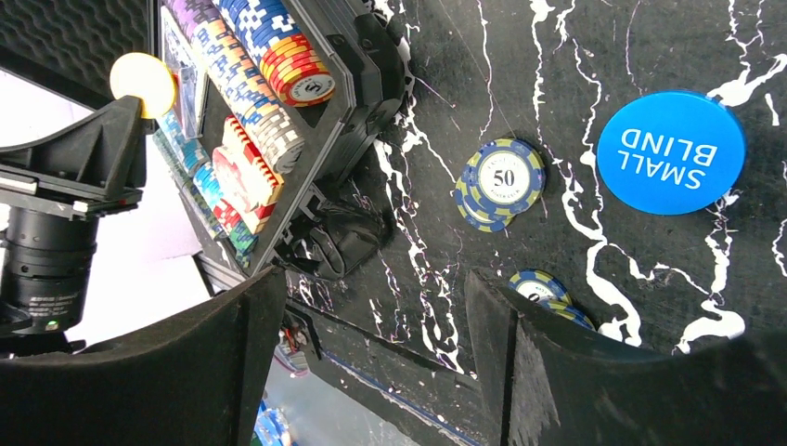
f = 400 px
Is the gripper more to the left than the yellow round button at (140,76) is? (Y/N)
N
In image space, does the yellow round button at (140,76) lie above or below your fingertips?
above
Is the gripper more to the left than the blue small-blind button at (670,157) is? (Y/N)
Y
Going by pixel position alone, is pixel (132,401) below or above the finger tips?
below
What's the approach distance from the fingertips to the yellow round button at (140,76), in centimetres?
21.0 cm
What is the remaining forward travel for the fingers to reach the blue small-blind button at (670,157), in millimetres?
37 mm
